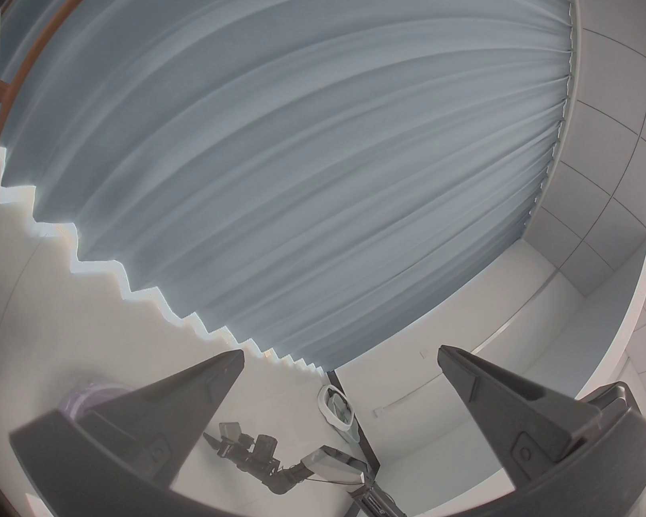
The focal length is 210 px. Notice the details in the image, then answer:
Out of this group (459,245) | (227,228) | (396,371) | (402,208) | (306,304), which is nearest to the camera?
(227,228)

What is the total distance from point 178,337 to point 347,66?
1105 mm

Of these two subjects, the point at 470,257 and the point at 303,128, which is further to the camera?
the point at 470,257

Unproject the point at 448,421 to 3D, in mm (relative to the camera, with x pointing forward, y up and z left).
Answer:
(1356, -1459, -1076)

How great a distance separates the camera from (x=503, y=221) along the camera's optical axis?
51.27 inches

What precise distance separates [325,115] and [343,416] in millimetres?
1978

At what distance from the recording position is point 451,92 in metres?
0.509

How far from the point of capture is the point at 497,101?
55.2 centimetres

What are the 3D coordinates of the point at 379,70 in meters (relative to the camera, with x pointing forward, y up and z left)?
(0.397, 0.481, -0.138)

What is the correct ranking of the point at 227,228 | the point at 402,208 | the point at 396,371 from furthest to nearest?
the point at 396,371 > the point at 402,208 > the point at 227,228

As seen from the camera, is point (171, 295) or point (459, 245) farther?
point (459, 245)

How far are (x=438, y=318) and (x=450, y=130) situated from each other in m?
1.739

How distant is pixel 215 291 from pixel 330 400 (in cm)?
139.4

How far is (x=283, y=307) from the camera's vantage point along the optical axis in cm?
98.0

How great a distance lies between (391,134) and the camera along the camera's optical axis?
0.539 m

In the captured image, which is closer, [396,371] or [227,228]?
[227,228]

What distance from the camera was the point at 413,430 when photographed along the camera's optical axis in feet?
4.679

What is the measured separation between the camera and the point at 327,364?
5.799 feet

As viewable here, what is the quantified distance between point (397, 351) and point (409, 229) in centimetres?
142.0

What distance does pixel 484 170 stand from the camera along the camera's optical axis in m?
0.817

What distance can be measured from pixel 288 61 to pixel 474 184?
1.007 m

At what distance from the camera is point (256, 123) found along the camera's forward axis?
428mm

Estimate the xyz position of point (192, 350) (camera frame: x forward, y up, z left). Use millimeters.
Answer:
(785, -403, 575)
